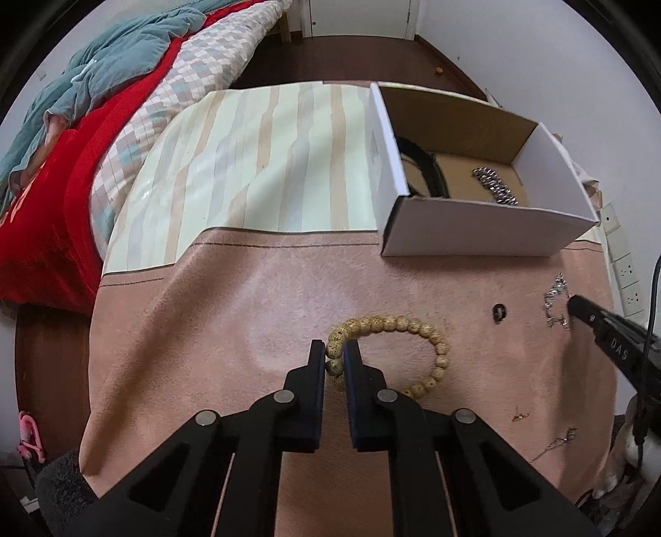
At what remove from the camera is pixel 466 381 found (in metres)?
0.147

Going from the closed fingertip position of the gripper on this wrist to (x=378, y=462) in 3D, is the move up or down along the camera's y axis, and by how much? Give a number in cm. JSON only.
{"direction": "down", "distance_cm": 8.3}

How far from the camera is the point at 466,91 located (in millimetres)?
1016

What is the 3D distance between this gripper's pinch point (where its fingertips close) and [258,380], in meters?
0.059

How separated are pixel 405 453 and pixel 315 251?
0.477ft

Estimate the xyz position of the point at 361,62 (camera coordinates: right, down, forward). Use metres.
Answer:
(0.175, -1.308, 1.097)

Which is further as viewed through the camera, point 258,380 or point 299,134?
point 299,134

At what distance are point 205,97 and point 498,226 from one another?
15.16 inches

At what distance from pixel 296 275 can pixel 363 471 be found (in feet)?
0.466

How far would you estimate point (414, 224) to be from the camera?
0.445 feet

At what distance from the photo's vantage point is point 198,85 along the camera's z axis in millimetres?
296

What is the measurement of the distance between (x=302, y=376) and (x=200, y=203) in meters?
0.178

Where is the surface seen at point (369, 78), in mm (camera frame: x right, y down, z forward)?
(195, -1061, 1014)

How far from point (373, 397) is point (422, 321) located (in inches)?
3.74

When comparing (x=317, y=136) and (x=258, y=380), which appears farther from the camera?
(x=317, y=136)

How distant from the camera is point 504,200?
19.3 cm

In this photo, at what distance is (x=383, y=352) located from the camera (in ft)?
0.512

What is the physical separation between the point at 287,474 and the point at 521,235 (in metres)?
0.230

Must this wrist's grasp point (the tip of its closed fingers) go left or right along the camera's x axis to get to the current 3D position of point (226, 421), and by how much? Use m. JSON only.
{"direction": "left", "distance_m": 0.035}

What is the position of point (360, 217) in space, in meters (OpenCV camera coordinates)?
(0.021, -0.048, 0.189)

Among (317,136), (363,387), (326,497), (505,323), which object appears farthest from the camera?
(317,136)

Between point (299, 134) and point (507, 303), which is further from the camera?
point (299, 134)

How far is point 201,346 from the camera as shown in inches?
6.12

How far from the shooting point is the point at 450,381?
0.485 ft

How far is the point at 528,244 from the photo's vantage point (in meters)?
0.155

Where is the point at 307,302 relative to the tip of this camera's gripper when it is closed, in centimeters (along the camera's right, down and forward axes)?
(-1.7, -2.0, 3.7)

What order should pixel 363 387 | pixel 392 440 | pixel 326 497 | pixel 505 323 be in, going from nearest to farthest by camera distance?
pixel 392 440, pixel 363 387, pixel 326 497, pixel 505 323
